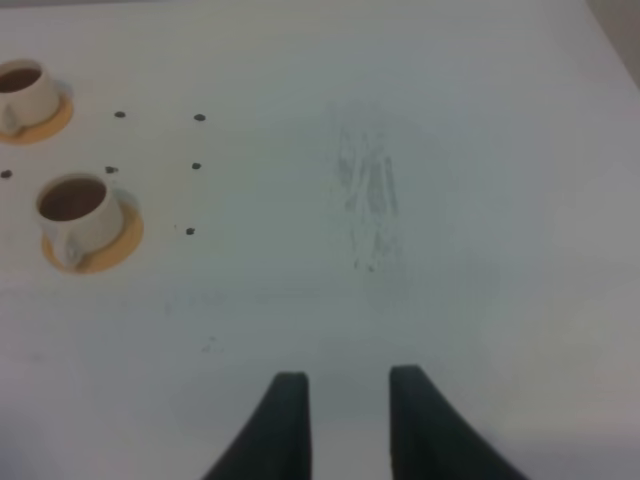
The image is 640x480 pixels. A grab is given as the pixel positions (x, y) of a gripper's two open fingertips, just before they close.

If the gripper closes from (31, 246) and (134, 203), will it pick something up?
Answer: Yes

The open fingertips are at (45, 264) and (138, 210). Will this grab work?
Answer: Yes

